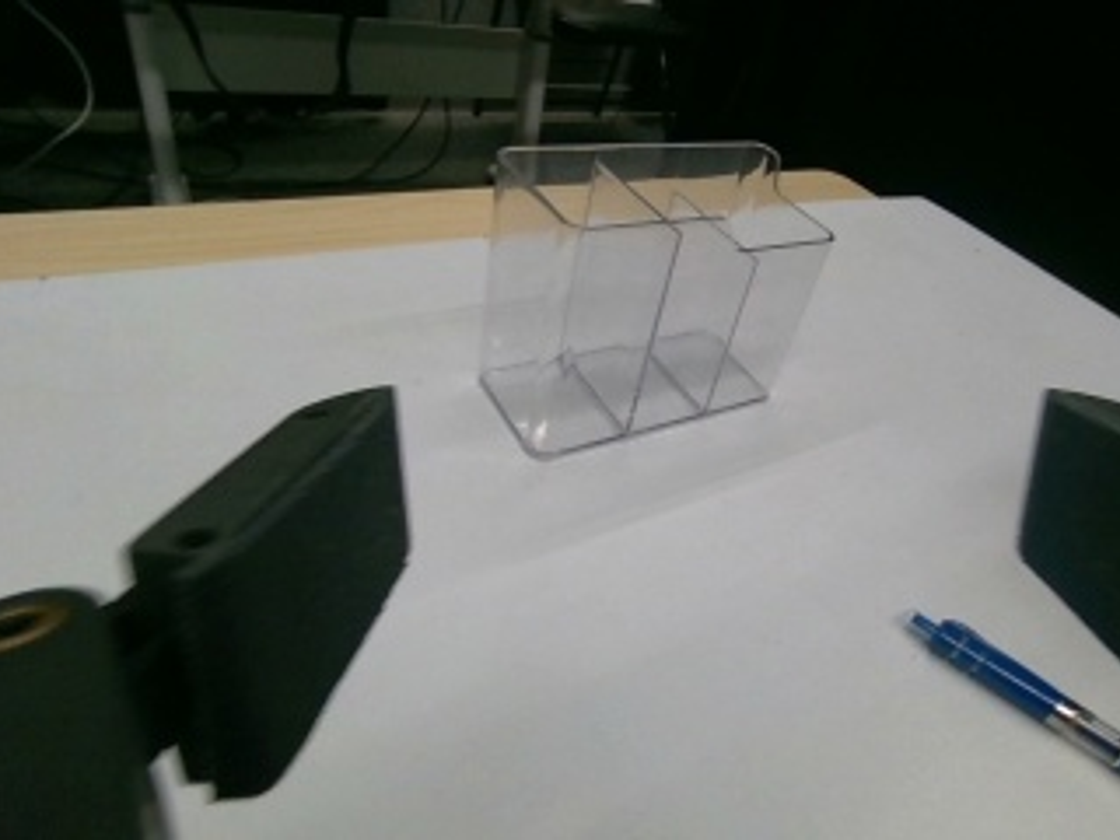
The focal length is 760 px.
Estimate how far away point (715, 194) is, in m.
0.33
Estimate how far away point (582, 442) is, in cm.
30.9
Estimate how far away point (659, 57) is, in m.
2.33
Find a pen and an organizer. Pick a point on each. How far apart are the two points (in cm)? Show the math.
Pen: at (957, 642), depth ~ 26.6 cm
Organizer: at (656, 253), depth ~ 26.0 cm
Gap across the image ~ 17.1 cm
Depth gap = 26.6 - 26.0 = 0.6 cm
Straight-line distance = sqrt(gap across the image**2 + depth gap**2) = sqrt(17.1**2 + 0.6**2) = 17.1 cm
